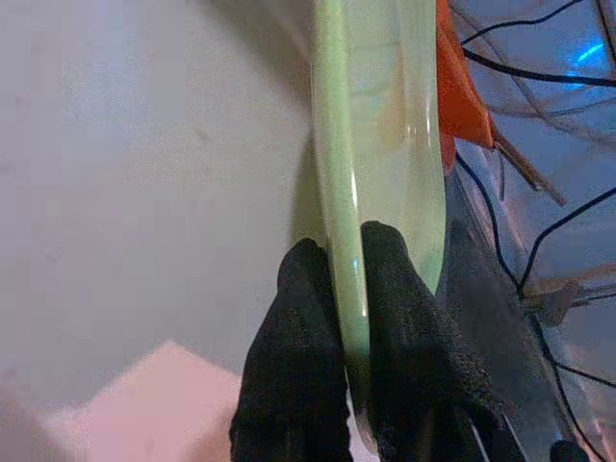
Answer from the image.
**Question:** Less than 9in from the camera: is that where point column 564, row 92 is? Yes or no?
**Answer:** no

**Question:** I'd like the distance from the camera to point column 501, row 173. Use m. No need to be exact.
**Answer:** 0.53m

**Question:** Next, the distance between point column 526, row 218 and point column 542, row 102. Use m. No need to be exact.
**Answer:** 0.16m

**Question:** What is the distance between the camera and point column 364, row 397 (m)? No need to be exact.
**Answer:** 0.07m

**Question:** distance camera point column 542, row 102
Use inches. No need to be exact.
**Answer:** 19in

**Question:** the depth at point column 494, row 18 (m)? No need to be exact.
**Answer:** 0.44m

